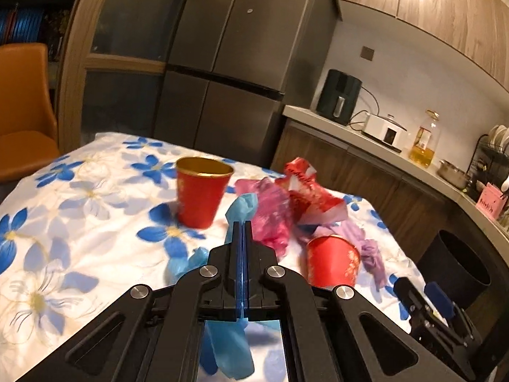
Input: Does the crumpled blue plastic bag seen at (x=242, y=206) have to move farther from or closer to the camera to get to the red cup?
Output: Farther
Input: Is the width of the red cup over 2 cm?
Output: Yes
